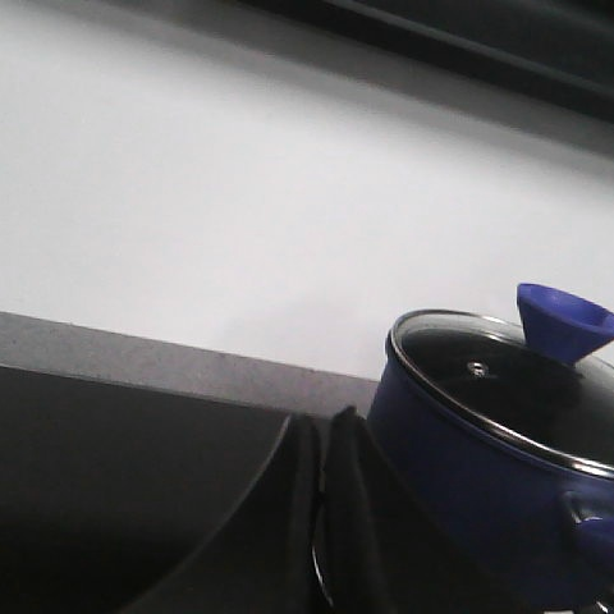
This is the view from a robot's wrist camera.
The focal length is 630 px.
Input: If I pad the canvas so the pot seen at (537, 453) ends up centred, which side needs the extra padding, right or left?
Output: right
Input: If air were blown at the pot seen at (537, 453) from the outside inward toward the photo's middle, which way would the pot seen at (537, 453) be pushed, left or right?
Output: left
